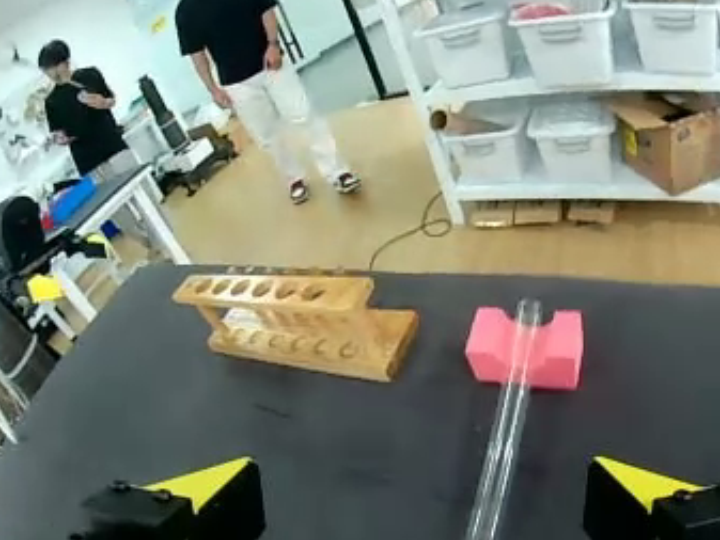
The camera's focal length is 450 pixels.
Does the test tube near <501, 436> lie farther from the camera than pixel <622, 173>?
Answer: no
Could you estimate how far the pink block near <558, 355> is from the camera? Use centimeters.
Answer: That's 27.4 cm.
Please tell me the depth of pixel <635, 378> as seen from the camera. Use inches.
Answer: I'd say 10.7 in.
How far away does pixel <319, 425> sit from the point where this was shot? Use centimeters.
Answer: Depth: 35.8 cm.
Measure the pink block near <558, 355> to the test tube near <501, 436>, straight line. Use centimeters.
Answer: About 6.8 cm apart.
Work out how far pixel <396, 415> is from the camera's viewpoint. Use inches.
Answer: I'd say 13.3 in.
